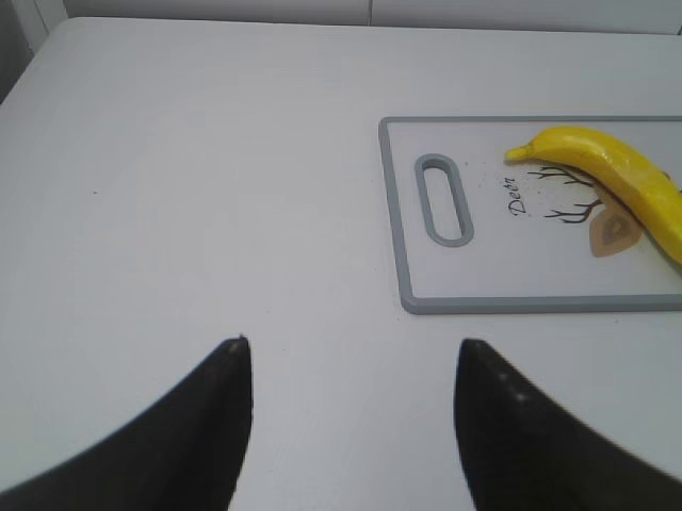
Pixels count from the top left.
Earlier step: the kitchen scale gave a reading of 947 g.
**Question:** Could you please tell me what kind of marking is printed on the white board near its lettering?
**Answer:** It has dark, branching lines like antlers or twigs beside a brown shape.

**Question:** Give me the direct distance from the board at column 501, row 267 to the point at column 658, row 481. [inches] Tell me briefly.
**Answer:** About 14.2 in apart.

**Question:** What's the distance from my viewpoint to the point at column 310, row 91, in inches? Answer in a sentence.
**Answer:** The depth is 22.5 in.

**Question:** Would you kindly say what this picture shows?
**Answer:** It shows a yellow banana on a white board with a grey rim, seen on a white surface from above a gripper's two dark fingers.

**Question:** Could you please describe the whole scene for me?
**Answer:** A white surface fills most of the view, with a grey-rimmed white board lying on its right side. A yellow banana rests on the board, partly covering a printed design. Two dark gripper fingers reach in from the bottom edge.

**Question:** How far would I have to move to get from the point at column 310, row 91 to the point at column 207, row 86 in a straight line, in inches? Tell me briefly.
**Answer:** About 4.4 in, straight-line.

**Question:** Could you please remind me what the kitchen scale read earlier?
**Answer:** It read 947 g.

